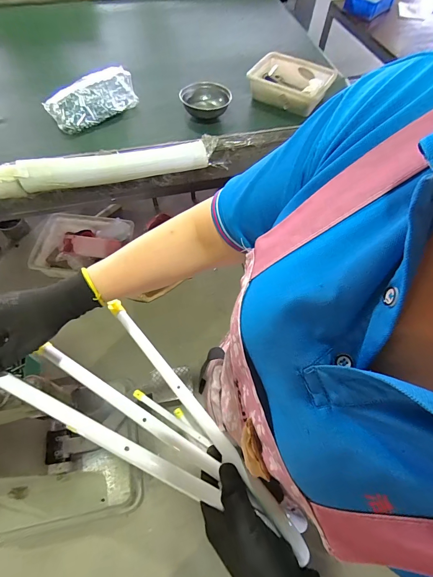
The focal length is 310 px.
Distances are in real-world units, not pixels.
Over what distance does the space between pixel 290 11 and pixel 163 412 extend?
2103 millimetres

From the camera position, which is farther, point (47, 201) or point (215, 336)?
point (215, 336)

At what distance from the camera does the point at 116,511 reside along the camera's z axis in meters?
1.118

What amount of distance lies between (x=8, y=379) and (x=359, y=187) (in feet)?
1.307

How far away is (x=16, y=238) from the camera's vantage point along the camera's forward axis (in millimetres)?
1821

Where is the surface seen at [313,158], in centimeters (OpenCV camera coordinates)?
(7.8, -10.4, 24.8)

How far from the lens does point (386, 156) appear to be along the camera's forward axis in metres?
0.202

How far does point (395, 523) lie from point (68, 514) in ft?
4.271

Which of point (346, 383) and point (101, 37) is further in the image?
point (101, 37)

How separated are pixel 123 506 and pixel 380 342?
127.0 cm

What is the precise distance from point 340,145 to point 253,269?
0.370ft

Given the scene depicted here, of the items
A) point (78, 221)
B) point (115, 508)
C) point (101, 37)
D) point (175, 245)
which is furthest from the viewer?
point (78, 221)

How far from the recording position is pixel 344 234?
21.0 cm

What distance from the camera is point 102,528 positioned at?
1.098 m

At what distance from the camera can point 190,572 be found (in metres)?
1.130

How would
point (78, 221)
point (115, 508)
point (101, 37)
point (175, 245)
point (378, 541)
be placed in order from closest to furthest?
1. point (378, 541)
2. point (175, 245)
3. point (115, 508)
4. point (101, 37)
5. point (78, 221)

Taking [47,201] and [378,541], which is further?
[47,201]

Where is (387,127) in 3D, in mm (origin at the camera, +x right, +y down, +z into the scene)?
(113, -107, 205)

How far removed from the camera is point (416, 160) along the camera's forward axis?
0.190 m

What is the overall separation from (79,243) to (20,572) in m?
1.370

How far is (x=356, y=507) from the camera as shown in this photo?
0.605 feet

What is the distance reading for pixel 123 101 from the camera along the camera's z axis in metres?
1.022

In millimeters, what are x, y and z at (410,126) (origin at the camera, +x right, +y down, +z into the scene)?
(124, -104, 198)
